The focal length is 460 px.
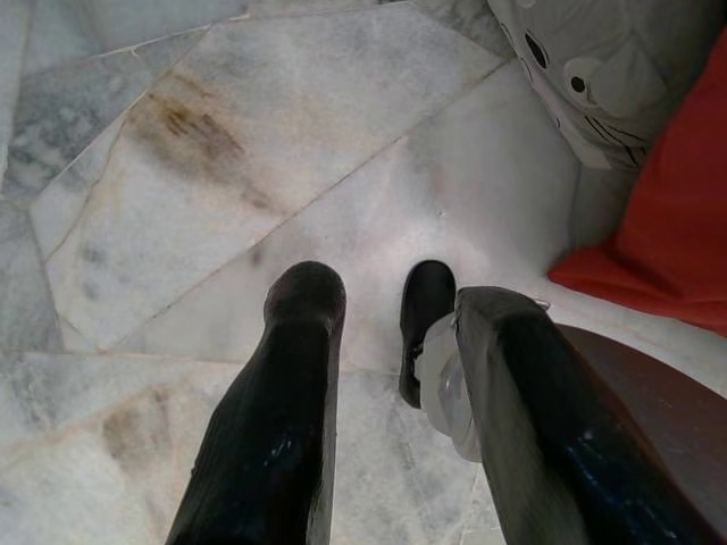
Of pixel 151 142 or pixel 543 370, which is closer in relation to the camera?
pixel 543 370

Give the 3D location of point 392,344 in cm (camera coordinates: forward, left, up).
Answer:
(61.7, -3.9, -9.9)

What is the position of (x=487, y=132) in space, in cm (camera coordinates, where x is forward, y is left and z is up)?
(61.0, -16.5, 18.4)

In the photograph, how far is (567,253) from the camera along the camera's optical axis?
1.997 ft

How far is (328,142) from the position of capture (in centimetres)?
61.3

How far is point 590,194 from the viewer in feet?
1.90

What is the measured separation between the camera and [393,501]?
61.9 cm

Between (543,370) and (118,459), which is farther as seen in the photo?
(118,459)

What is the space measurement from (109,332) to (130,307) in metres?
0.04

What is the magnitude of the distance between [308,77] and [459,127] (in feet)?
0.69

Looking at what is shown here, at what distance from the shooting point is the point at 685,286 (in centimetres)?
39.0

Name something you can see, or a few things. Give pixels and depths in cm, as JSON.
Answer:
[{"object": "marble floor", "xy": [228, 170], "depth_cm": 61.5}]

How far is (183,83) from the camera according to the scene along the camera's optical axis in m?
0.61

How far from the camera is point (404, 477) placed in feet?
2.03

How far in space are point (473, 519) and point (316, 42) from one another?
2.216 feet

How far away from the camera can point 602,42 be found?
0.42m

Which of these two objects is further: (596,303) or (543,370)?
(596,303)

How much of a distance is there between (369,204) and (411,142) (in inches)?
3.94
